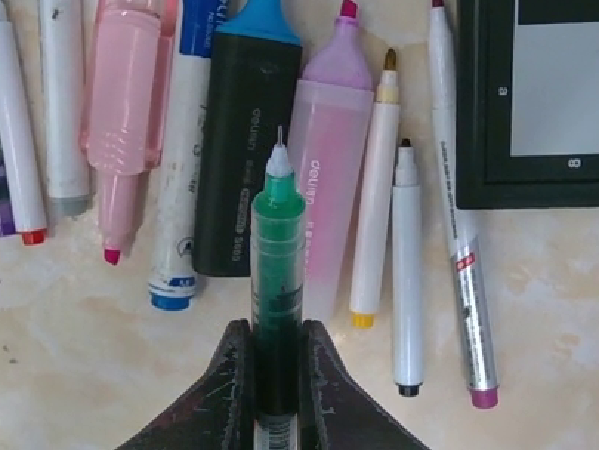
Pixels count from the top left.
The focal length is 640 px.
Question: Does the spot at pixel (371, 77) lie beyond 10 centimetres of the camera?
Answer: yes

Question: How far from the camera would you say the spot at pixel (408, 33) is? Report lengths in centimetres. Digits only.
Answer: 19.9

Question: what is distance between the spot at pixel (388, 54) and the spot at pixel (408, 33)
Report lengths in centimetres. Digits only.
Answer: 1.0

Question: From this vantage point, how far off is the spot at pixel (388, 54)? Report lengths in centimetres. Digits only.
Answer: 19.7

Question: i need the depth for the spot at pixel (320, 361)
Report lengths in centimetres. Digits only.
Answer: 11.3

Question: Is the spot at pixel (586, 132) in front of the spot at pixel (154, 391), as seen from the camera?
Answer: yes

Question: Can you tell if the spot at pixel (363, 93) is more than 10 centimetres away from the camera?
Answer: yes

Question: How far apart, point to point, are the spot at pixel (363, 93) and the spot at pixel (586, 132)? Report lengths in centimetres. Digits only.
Answer: 6.5

